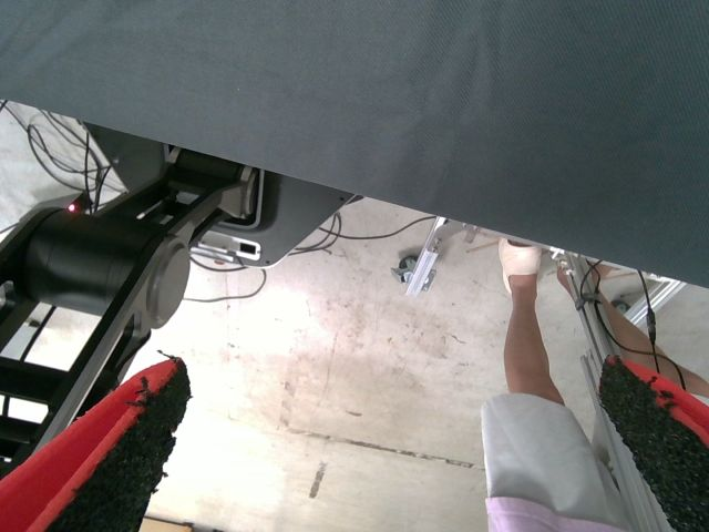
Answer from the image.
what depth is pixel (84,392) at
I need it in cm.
around 38.8 cm

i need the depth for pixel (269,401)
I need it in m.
around 1.914 m

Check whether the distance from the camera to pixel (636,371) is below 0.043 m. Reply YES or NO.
NO

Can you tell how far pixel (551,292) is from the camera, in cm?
around 144.5 cm

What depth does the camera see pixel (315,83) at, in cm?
around 19.3 cm

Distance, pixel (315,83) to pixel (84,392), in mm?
around 360 mm

